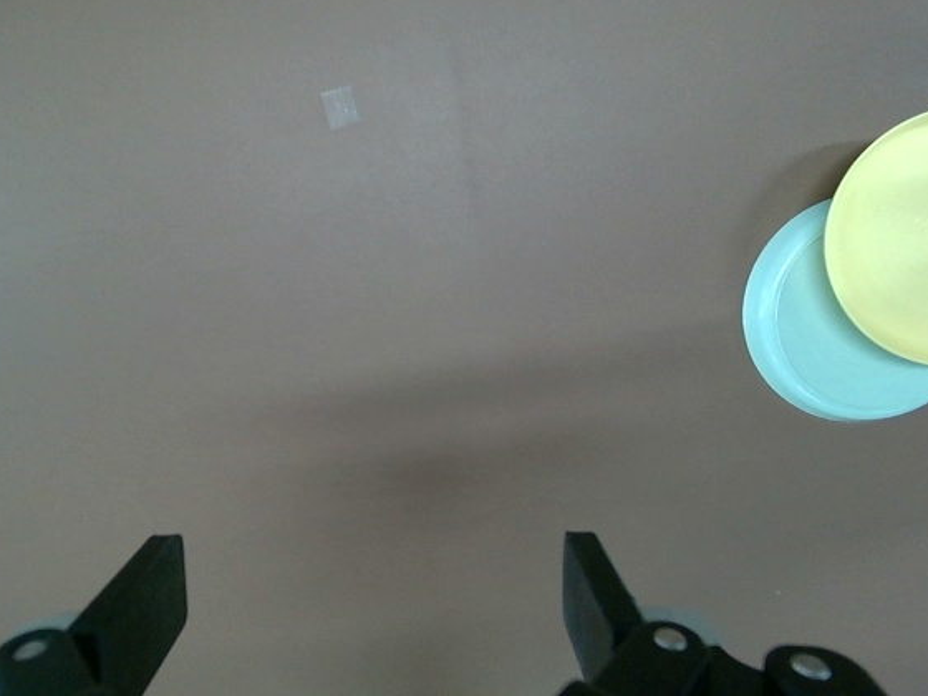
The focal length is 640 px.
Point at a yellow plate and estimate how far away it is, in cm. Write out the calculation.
Location: (882, 227)
Edges: (881, 138), (881, 345)
Size in the image = 345 − 138 = 207 px
Real size ≈ 14.2 cm
Distance from the camera = focal length × real size / size in the image = 640 × 14.2 / 207 = 43.9 cm
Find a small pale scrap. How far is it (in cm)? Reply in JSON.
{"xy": [340, 108], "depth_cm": 49.9}
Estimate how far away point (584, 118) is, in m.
0.49
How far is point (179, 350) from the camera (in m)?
0.54
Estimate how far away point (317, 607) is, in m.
0.56
